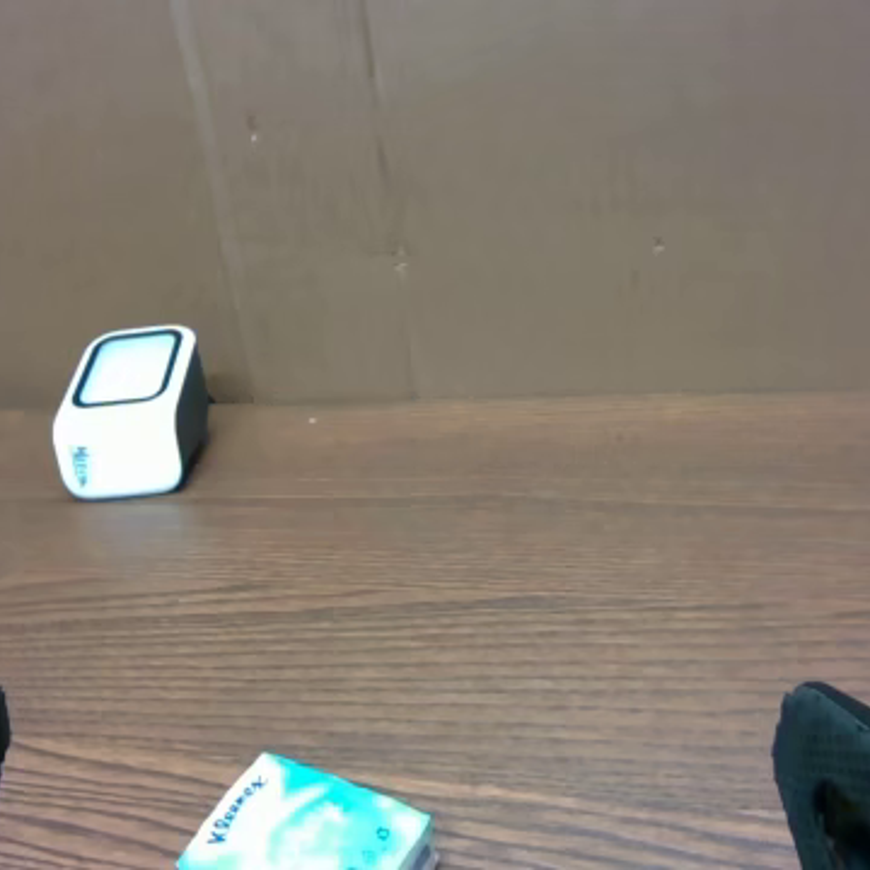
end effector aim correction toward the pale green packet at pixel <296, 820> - Left: 3.7 centimeters; down: 15.9 centimeters.
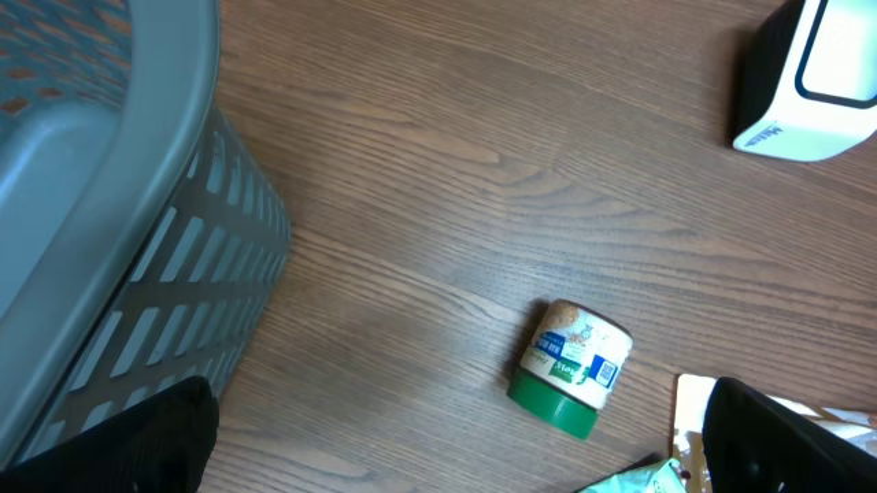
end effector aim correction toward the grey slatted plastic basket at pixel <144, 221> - Left: 6.5 centimeters; up: 3.4 centimeters.
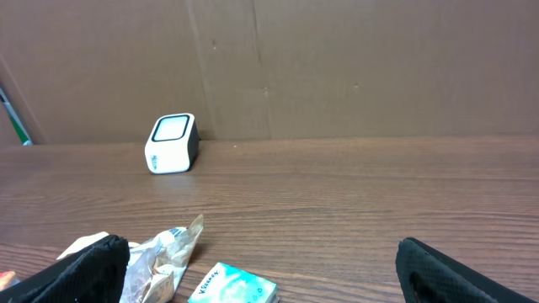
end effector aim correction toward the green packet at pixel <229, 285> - Left: 3.7 centimeters; down: 15.9 centimeters.
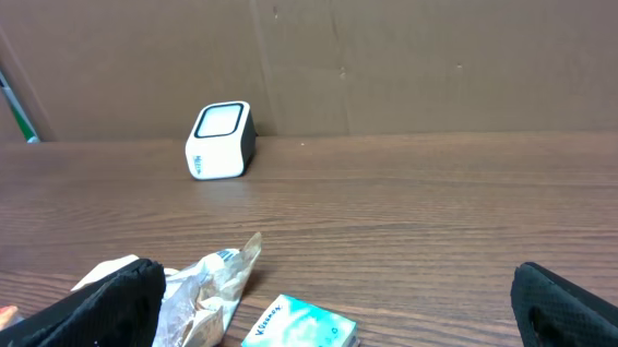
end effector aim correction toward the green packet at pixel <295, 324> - Left: 3.7 centimeters; down: 15.9 centimeters.
